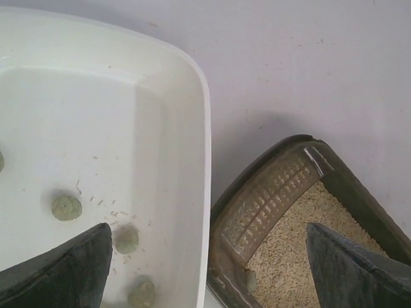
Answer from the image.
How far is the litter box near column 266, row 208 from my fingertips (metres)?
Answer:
0.274 meters.
